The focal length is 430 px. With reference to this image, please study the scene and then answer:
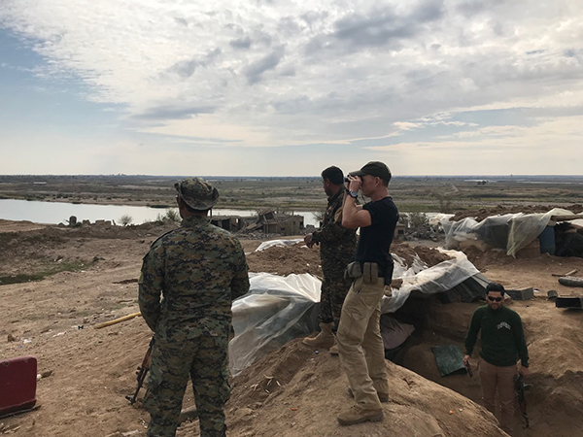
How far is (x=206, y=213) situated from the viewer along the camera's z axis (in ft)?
9.00

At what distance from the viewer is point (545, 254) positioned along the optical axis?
9.66 meters

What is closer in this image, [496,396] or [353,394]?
[353,394]

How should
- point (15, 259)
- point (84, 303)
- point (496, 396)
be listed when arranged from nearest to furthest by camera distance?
point (496, 396) → point (84, 303) → point (15, 259)

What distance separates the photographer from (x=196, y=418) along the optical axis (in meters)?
4.04

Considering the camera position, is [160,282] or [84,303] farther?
[84,303]

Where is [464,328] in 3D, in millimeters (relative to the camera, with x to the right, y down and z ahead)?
(2227, 1416, 5496)

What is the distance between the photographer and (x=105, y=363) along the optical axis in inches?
214

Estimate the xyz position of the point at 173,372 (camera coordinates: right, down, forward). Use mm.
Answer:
(-717, 935, 2598)

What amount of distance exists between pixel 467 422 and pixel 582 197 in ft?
201

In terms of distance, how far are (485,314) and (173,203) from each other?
55090mm

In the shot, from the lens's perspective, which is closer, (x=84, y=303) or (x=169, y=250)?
(x=169, y=250)

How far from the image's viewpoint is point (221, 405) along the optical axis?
273cm

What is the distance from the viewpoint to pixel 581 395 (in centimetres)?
459

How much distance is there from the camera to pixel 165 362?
2.59 metres

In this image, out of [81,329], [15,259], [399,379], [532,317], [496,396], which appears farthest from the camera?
[15,259]

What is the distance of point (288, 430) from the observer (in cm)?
325

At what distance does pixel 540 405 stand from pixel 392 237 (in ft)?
10.6

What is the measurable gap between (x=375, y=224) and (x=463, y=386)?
10.5 feet

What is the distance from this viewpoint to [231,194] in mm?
77812

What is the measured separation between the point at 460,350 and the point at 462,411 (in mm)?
1993

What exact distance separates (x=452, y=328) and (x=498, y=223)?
17.7 feet

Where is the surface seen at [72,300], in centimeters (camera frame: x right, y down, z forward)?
(-480, 180, 938)
